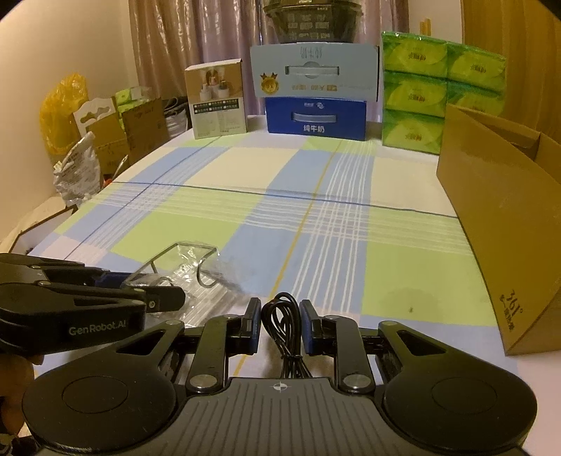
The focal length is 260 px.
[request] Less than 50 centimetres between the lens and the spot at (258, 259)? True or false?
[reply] True
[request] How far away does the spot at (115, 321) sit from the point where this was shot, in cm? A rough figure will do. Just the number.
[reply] 10
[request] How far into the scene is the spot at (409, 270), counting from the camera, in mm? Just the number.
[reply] 228
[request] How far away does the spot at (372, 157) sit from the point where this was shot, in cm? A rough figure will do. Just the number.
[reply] 44
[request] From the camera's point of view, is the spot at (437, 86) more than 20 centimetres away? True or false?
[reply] True
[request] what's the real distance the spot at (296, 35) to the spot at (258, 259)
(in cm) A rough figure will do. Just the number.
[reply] 48
